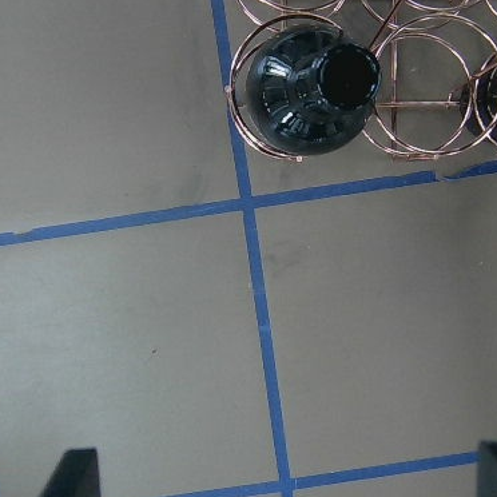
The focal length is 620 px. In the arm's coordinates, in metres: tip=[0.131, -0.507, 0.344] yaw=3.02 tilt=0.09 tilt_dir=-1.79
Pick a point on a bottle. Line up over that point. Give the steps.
Bottle: pixel (313, 82)
Going straight down, the gripper lands at: (250, 290)
Offset right in the image ≈ 0.025 m
Offset up in the image ≈ 0.120 m
Image right, in the arm's axes = (cos(yaw), sin(yaw)) = (cos(3.02), sin(3.02)) = (-0.993, 0.121)
Image up, in the arm's axes = (-sin(yaw), cos(yaw)) = (-0.121, -0.993)
Move = offset right × image right + offset up × image up = 0.025 × (-0.993, 0.121) + 0.120 × (-0.121, -0.993) = (-0.039, -0.116) m
Goal = tip + move = (0.131, -0.507) + (-0.039, -0.116) = (0.092, -0.623) m
Distance to move = √((-0.039)² + (-0.116)²) = 0.122 m
Already lined up (within 0.02 m)? 0.122 ≥ 0.02, so no
